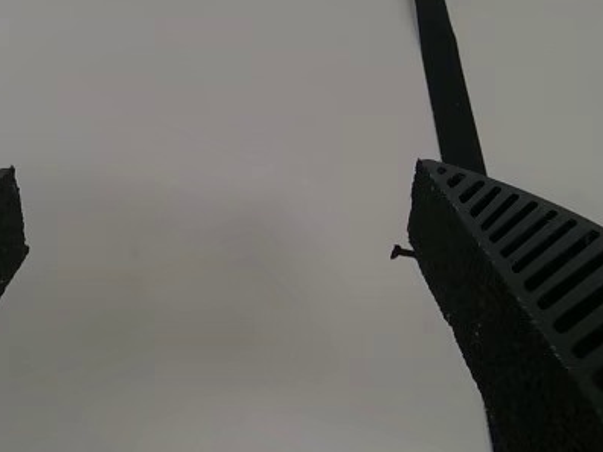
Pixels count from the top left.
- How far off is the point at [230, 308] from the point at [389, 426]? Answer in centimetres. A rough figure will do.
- Best guess: 9 centimetres.
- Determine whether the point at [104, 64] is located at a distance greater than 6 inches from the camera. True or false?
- true
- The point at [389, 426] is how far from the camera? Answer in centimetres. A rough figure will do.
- Close to 27 centimetres.
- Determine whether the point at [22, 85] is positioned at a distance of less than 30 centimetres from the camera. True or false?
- false
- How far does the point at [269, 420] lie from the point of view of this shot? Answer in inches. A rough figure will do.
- It's roughly 10 inches from the lens.
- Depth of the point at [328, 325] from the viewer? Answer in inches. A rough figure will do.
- The depth is 11 inches.
